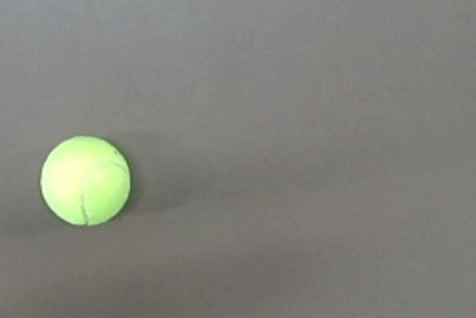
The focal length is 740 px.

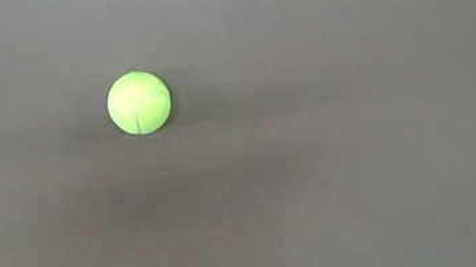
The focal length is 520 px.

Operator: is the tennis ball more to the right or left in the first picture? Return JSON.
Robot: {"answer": "left"}
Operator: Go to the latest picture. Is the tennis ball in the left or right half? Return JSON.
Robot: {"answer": "left"}
